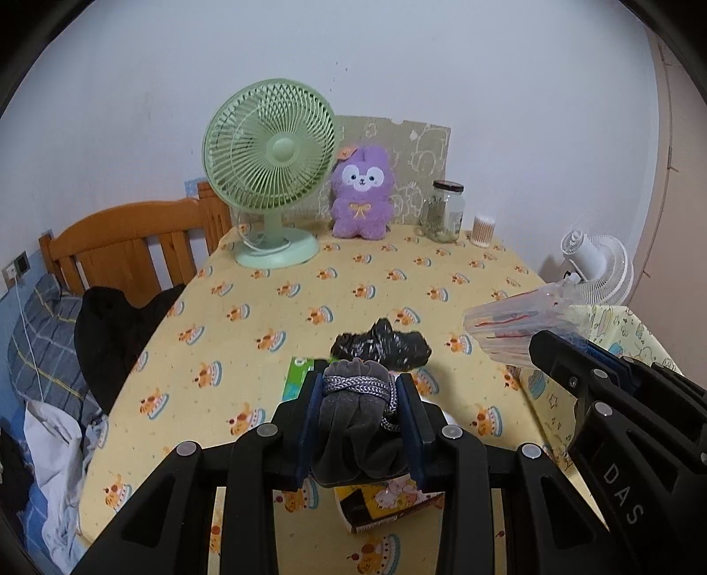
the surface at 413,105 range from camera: 0.50 m
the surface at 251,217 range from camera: 0.63 m
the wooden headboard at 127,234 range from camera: 0.57 m
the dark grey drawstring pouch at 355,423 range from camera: 0.10 m
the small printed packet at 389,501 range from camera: 0.15 m
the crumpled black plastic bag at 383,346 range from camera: 0.27 m
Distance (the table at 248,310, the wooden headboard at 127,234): 0.61 m
